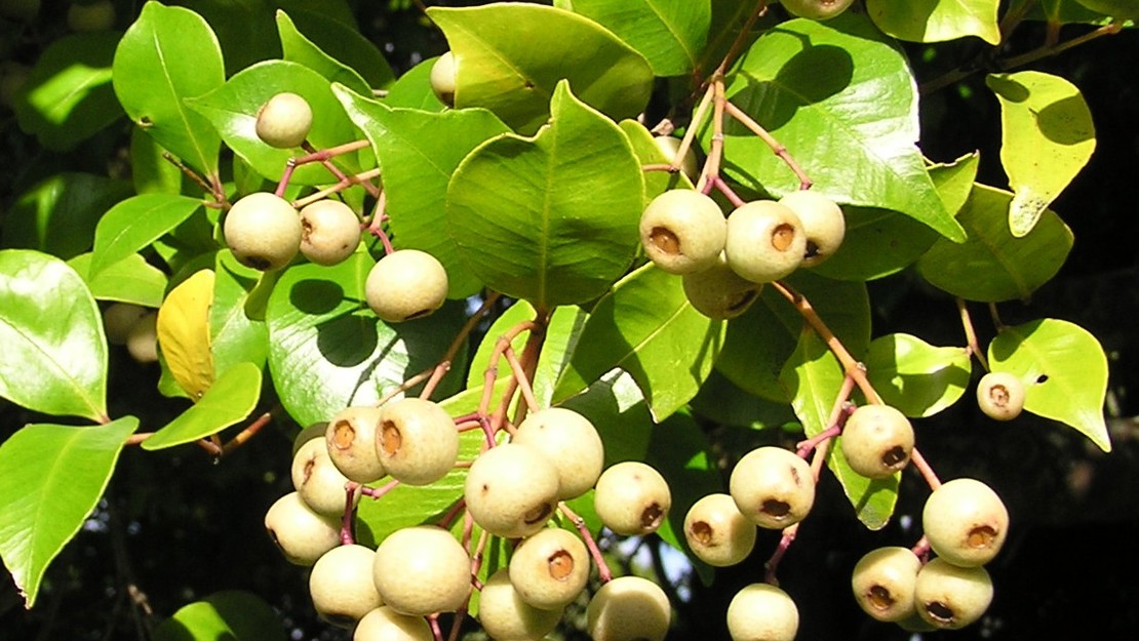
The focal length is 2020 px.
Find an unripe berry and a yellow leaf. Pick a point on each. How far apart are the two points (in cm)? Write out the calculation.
Unripe berry: pixel (511, 489), depth ≈ 31.8 cm
Yellow leaf: pixel (188, 332), depth ≈ 42.6 cm
Gap across the image ≈ 7.5 cm
Depth gap = 42.6 - 31.8 = 10.8 cm
Straight-line distance = √(gap across the image² + depth gap²) = √(7.5² + 10.8²) = 13.1 cm
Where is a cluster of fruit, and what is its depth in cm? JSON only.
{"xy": [324, 229], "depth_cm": 37.8}
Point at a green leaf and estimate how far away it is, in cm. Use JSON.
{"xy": [831, 119], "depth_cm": 36.8}
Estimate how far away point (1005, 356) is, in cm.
40.6
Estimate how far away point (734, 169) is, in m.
0.370
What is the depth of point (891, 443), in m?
0.341
